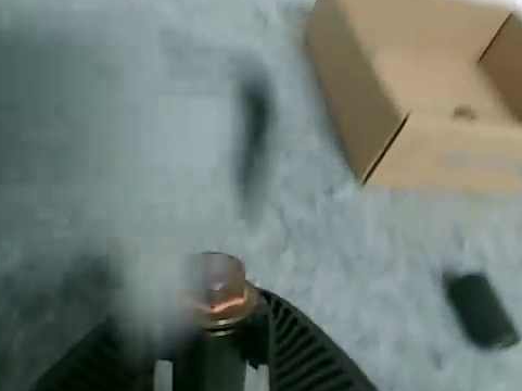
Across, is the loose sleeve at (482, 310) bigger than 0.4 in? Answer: yes
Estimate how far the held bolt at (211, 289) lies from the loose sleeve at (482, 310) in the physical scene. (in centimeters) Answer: My estimate is 15.8 cm.
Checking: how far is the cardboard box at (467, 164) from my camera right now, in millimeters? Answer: It's roughly 269 mm from the lens.
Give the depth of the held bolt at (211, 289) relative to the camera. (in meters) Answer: 0.109 m.
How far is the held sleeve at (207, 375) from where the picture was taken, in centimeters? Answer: 11.1 cm from the camera.
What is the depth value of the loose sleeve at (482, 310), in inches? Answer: I'd estimate 8.5 in.
